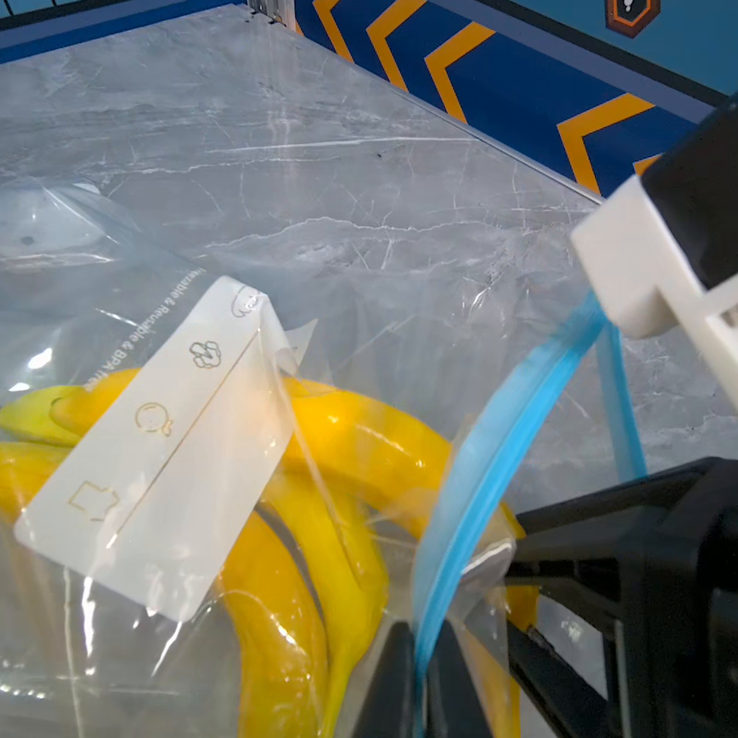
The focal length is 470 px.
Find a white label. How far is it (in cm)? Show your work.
Position in the image: (139, 512)
Endpoints: (114, 403), (265, 485)
Apparent size = √((265 - 114)² + (485 - 403)²) = 172 px
Real size ≈ 5.6 cm
Depth = focal length · real size / apparent size = 470 · 5.6 / 172 = 15.3 cm
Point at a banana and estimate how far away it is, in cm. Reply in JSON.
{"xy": [27, 421], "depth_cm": 19.8}
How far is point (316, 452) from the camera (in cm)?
17.2
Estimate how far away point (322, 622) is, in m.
0.159
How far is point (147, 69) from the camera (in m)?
0.422
